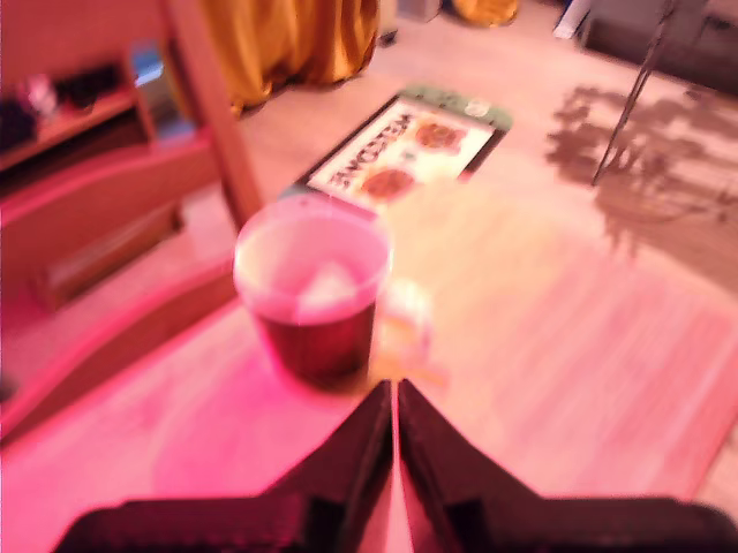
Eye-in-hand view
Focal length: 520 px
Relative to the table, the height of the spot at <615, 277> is 0 inches.
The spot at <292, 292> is 1 inch above the table.
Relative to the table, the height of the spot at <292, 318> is 3 inches.
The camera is 10 inches above the table.
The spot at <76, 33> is 5 inches above the table.
